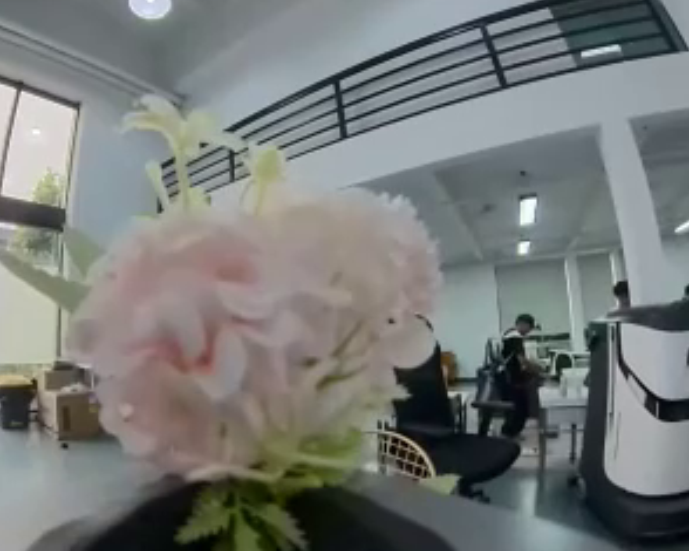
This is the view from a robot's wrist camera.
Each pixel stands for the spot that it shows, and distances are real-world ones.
- measured distance the spot at pixel (188, 22) to the spot at pixel (465, 31): 4.07m
- nearer the camera, the spot at pixel (315, 57) or the spot at pixel (465, 31): The spot at pixel (465, 31)
- the spot at pixel (554, 120) camera distance: 2.53m
- the spot at pixel (188, 22) depth (from camera): 4.41m
- viewer distance to the spot at pixel (530, 66): 2.80m
- sensor-to-spot at pixel (460, 148) distance: 2.87m
- camera depth of the spot at pixel (291, 146): 3.84m
- the spot at pixel (460, 148) → the spot at pixel (315, 57) length: 2.19m
